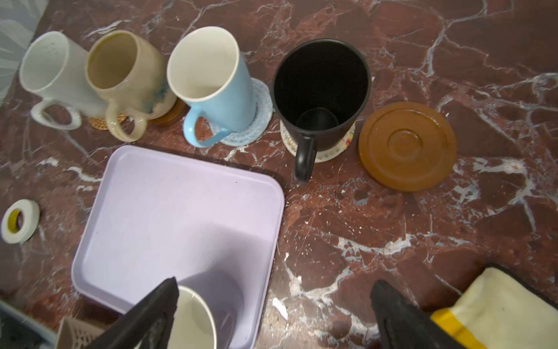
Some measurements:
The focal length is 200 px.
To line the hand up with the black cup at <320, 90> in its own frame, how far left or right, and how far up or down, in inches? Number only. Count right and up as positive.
(2.5, 2.6)
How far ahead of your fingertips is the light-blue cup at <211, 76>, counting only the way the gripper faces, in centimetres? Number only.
23.6
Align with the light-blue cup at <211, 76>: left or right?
left
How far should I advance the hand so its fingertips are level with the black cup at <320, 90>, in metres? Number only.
0.198
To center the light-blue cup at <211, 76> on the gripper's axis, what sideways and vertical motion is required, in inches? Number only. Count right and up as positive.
(-3.1, 3.2)
